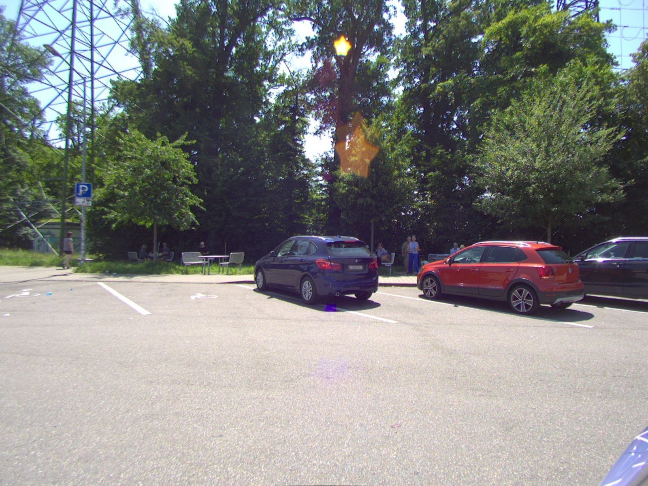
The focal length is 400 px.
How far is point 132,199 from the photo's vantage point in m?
17.5

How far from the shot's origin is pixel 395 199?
18027 millimetres

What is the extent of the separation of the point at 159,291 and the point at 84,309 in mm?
2932

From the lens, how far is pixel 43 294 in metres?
10.6

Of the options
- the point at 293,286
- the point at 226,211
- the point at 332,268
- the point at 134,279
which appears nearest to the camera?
the point at 332,268

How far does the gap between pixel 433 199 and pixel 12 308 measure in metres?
22.5

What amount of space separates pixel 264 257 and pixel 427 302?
467 cm

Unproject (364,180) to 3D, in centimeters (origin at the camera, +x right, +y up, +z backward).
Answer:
(177, 267, -1761)

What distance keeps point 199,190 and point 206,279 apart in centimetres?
1679

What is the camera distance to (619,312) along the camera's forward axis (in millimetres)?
8359

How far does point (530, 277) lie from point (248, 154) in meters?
25.7

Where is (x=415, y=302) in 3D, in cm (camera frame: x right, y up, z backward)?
(218, -136, -955)

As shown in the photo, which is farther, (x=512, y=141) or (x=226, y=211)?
(x=226, y=211)

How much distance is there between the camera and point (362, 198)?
17.5 metres

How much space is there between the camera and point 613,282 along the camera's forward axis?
936 cm

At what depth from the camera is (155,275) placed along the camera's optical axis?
15518mm

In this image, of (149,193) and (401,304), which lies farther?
(149,193)

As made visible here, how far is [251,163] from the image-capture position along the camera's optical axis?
96.1ft

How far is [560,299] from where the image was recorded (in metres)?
7.91

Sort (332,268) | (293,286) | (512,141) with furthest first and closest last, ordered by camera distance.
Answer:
(512,141) → (293,286) → (332,268)

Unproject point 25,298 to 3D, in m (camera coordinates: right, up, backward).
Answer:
(-7.27, -1.29, -9.86)

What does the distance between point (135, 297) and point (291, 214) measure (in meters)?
20.5

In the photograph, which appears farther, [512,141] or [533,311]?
[512,141]
